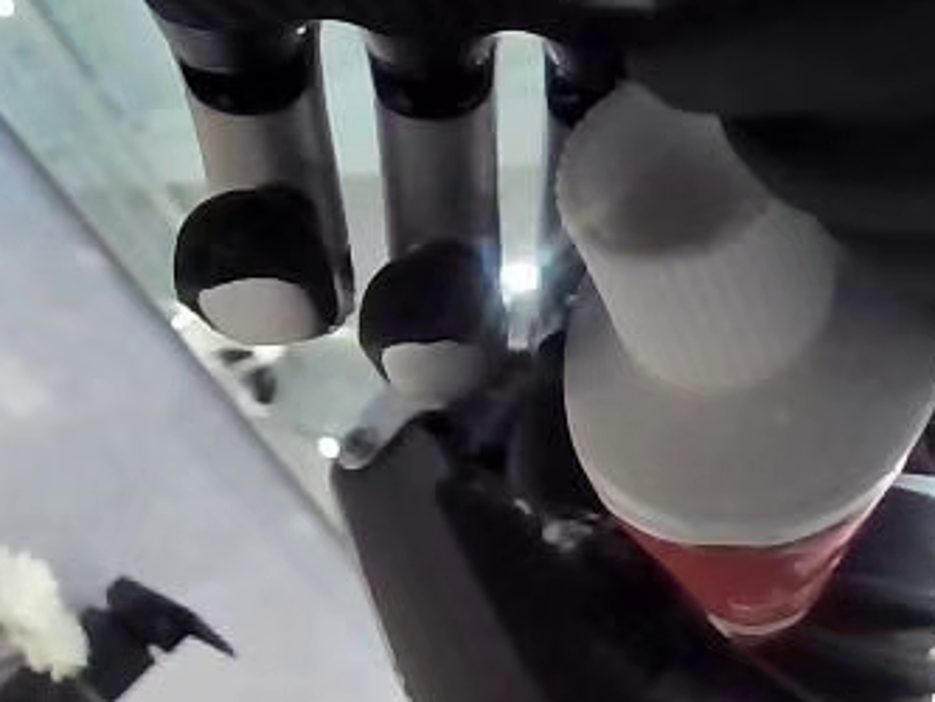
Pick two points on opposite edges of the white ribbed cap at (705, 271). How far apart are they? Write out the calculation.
Physical span ≈ 3.9 cm
Endpoints: (573, 139), (793, 359)
Span in pixels = sqrt((793 - 573)^2 + (359 - 139)^2) = 311 px
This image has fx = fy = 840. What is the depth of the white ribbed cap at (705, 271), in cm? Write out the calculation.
Distance = focal length * physical span / span in pixels = 840 * 3.9 / 311 = 10.5 cm
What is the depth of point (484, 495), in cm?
13.5
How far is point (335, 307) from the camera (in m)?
0.122
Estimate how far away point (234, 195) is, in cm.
11.5
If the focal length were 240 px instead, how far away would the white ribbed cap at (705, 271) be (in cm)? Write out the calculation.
Distance = focal length * physical span / span in pixels = 240 * 3.9 / 311 = 3.0 cm
